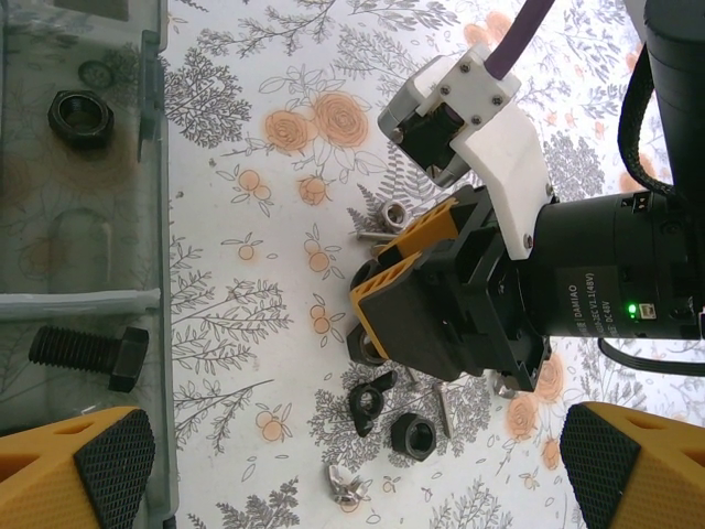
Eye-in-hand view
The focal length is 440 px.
Using the camera axes x right, y forward, z up, what are the x, y, z coordinates of the black screw in metres? Answer: [-0.105, 0.174, -0.037]
